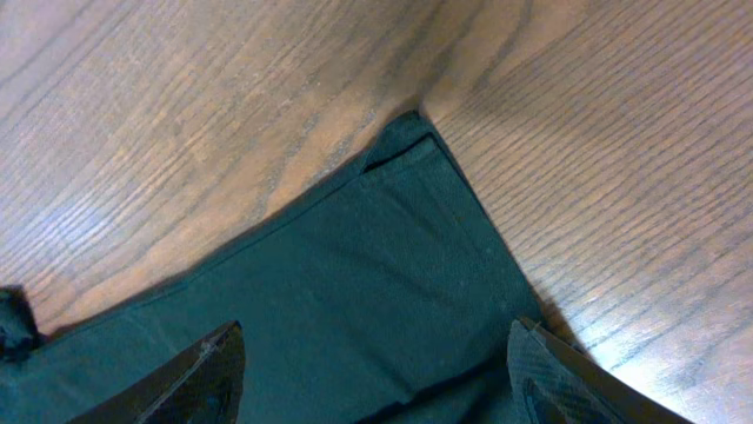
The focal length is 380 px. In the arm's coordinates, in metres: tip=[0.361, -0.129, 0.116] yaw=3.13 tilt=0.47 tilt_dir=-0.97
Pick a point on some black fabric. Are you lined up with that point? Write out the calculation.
Black fabric: at (372, 289)
Spot straight below the gripper: (436, 262)
Gap right in the picture ≈ -0.038 m
Gap up in the picture ≈ -0.018 m
Picture right, in the arm's axes = (cos(yaw), sin(yaw)) = (cos(3.13), sin(3.13)) = (-1.000, 0.012)
Picture up, in the arm's axes = (-sin(yaw), cos(yaw)) = (-0.012, -1.000)
Move = gap right × picture right + gap up × picture up = -0.038 × (-1.000, 0.012) + (-0.018) × (-0.012, -1.000) = (0.038, 0.018) m
Goal = tip + move = (0.361, -0.129) + (0.038, 0.018) = (0.399, -0.111) m
Length of the move = √(0.038² + 0.018²) = 0.042 m
Lined up (within 0.02 m)? 0.042 ≥ 0.02, so no
